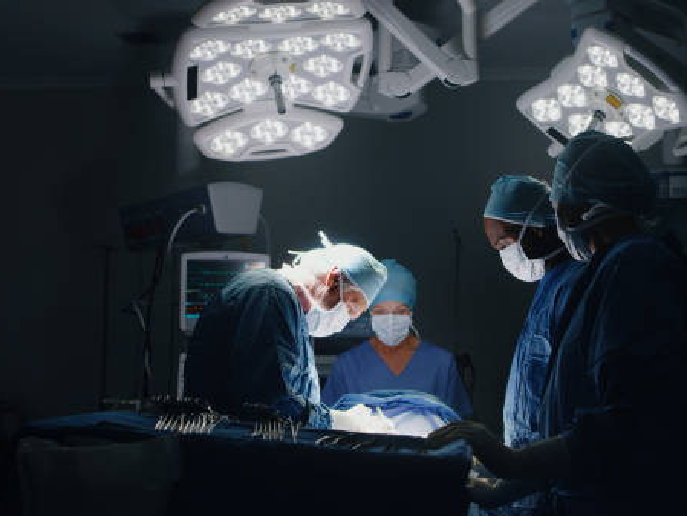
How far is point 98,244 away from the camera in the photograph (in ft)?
14.5

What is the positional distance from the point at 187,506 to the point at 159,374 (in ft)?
10.8

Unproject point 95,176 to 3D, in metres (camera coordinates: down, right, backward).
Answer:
(-0.48, -1.46, -4.45)

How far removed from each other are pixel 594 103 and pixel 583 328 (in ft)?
3.92

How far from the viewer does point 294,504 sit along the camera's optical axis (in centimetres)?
106

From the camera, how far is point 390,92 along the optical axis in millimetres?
2365

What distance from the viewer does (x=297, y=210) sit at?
431 centimetres

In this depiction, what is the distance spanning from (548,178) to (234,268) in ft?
6.13

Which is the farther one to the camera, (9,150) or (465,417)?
(9,150)

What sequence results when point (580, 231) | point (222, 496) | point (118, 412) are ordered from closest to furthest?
1. point (222, 496)
2. point (118, 412)
3. point (580, 231)

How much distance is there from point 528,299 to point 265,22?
264 cm

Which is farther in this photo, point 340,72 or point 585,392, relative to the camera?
point 340,72

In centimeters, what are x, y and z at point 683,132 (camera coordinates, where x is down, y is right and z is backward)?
(-45, 122, -268)

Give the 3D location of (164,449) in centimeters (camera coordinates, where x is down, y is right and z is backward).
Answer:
(27, -26, -108)

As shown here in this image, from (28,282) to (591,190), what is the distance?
3.80m

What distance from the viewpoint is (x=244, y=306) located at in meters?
2.04

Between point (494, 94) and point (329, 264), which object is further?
point (494, 94)

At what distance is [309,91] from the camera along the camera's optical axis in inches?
88.2

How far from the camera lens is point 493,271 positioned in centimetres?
419

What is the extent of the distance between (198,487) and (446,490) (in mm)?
366

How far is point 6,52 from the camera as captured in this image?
13.3 feet

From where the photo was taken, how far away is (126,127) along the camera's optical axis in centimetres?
445

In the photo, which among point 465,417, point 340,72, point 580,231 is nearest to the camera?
point 580,231
